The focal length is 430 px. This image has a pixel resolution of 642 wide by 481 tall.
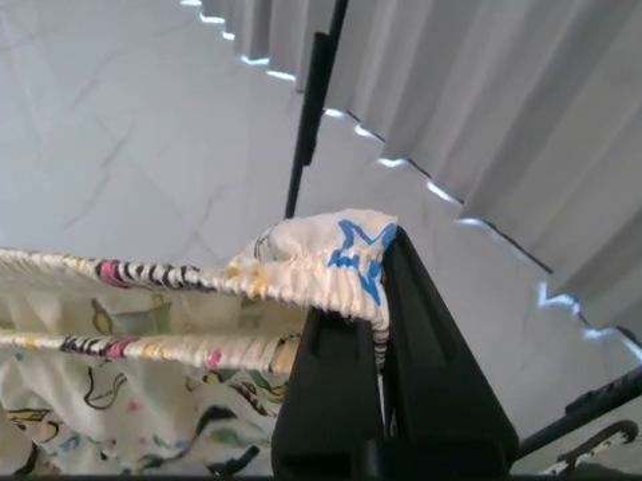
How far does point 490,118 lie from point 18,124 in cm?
155.3

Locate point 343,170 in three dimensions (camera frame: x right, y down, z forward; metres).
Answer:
(0.085, -0.270, 1.654)

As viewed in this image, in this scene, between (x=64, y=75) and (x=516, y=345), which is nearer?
(x=516, y=345)

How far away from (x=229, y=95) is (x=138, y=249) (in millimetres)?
838

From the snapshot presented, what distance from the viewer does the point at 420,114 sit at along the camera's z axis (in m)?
1.533

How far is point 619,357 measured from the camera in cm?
133.8

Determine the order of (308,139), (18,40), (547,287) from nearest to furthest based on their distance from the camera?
(308,139), (547,287), (18,40)

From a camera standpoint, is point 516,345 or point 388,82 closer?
point 516,345

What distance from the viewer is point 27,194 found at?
4.252 feet

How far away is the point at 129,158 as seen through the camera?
1469mm

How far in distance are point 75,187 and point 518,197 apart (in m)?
1.423

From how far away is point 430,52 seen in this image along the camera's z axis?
1.360 meters

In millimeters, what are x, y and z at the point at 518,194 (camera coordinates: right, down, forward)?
(656, -154, 1419)

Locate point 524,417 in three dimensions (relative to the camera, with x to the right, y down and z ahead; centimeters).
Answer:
(55.9, 48.5, 116.4)

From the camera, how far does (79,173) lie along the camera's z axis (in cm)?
138.7

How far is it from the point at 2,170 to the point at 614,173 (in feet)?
5.858

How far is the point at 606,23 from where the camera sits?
97.9cm

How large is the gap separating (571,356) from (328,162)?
1058mm

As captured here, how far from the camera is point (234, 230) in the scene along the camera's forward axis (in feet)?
4.529

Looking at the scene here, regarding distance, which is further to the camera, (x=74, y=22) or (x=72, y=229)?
(x=74, y=22)

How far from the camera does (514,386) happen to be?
1217 millimetres

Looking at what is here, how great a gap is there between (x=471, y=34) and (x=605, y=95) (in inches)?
15.95

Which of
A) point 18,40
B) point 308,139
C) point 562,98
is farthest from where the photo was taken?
point 18,40
